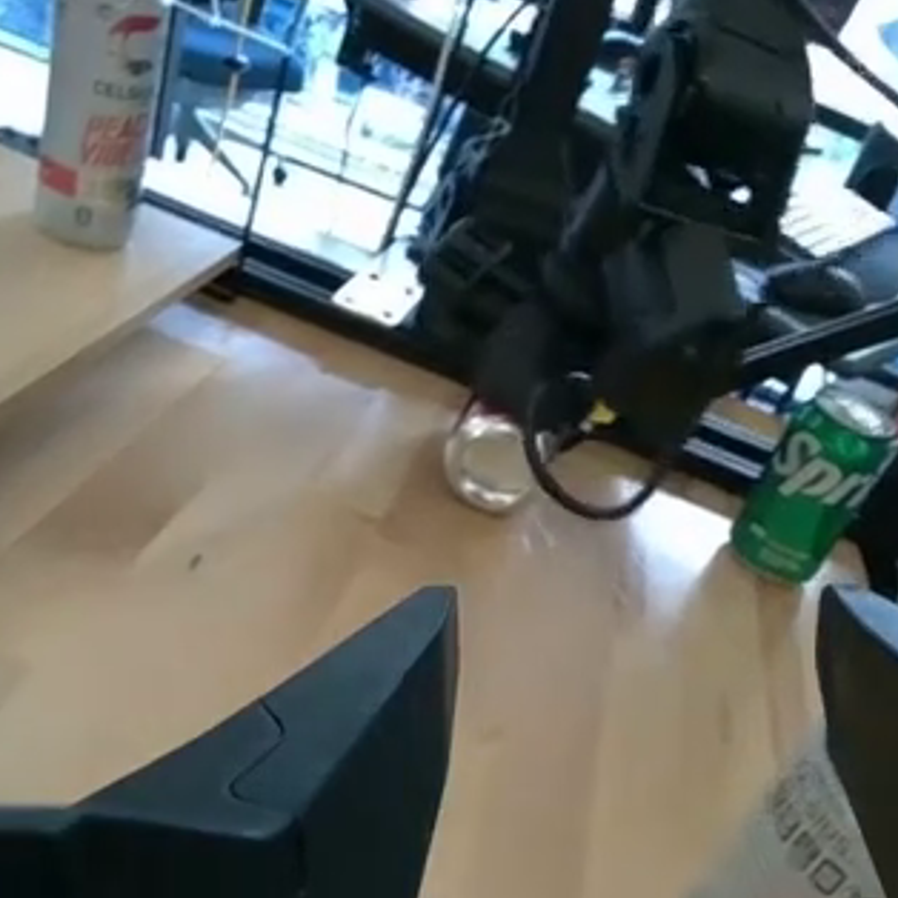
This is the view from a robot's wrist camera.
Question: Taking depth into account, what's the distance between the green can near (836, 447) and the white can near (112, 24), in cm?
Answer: The estimated distance from the white can near (112, 24) to the green can near (836, 447) is 47.6 cm.

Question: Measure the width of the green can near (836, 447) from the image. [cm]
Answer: The true width of the green can near (836, 447) is 6.2 cm.

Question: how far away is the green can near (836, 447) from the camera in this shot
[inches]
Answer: The range from the camera to the green can near (836, 447) is 22.2 in.

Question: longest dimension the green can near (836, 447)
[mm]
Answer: Lengthwise, the green can near (836, 447) comes in at around 131 mm.

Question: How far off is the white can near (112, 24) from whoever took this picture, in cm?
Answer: The distance from the camera to the white can near (112, 24) is 49.8 cm.

